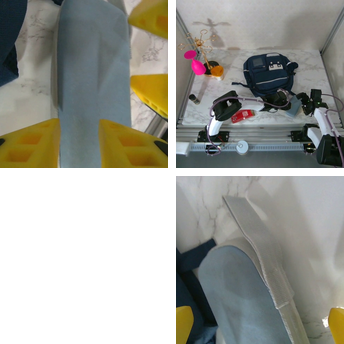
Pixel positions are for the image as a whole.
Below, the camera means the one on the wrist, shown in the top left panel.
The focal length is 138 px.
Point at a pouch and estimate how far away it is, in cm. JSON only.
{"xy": [93, 70], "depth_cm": 11.1}
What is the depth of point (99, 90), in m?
0.12
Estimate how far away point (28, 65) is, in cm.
11.3
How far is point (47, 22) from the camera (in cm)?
12.5
